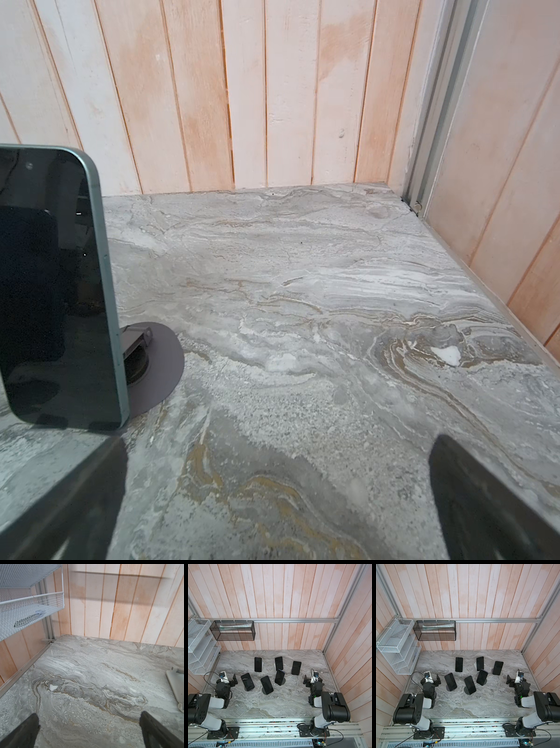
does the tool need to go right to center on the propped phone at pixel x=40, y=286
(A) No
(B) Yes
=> A
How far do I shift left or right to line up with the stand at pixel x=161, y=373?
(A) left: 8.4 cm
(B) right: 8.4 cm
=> A
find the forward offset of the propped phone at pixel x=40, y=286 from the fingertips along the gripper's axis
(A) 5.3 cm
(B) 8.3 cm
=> B
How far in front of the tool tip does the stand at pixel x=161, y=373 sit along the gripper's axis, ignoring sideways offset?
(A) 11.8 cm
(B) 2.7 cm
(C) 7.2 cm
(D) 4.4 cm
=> A
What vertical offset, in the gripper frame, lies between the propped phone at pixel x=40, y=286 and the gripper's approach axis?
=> Up: 0.9 cm.
